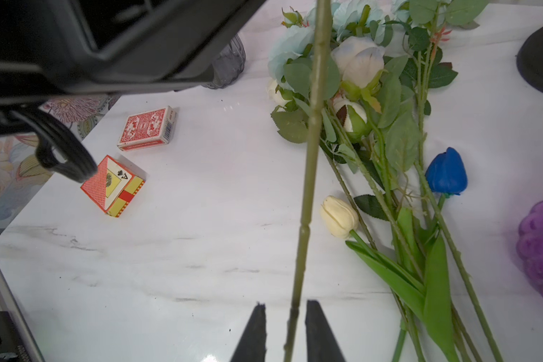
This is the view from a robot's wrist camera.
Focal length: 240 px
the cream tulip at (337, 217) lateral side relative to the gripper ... right
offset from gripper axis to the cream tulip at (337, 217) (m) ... 0.053 to the right, 0.048 down
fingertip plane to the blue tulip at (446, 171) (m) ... 0.152
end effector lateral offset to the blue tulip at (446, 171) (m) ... 0.156 to the right
